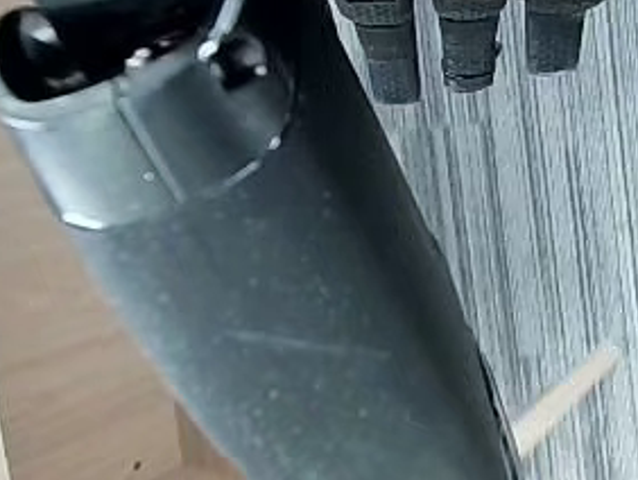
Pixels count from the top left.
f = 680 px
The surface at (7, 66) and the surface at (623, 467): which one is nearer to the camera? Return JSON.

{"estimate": "surface at (7, 66)"}

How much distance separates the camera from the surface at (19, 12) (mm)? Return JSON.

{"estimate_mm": 67}

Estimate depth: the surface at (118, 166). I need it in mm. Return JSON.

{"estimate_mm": 63}

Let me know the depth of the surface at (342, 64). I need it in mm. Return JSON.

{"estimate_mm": 73}

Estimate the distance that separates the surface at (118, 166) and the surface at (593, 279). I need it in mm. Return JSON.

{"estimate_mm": 679}

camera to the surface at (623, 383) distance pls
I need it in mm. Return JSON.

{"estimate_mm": 678}

